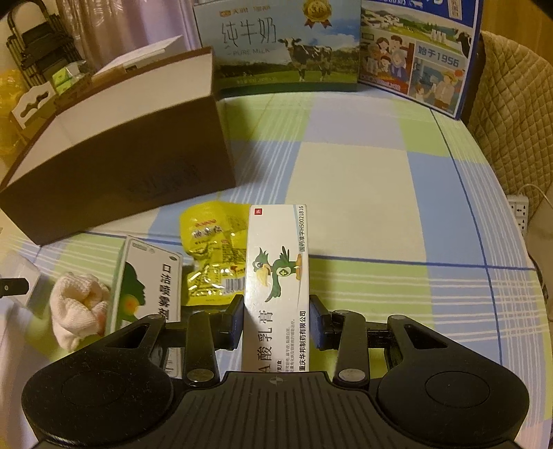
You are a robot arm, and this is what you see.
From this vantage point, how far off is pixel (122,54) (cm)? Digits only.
109.6
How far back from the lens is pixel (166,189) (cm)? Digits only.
26.8
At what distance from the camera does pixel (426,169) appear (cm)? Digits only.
28.5
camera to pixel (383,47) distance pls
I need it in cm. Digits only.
34.7
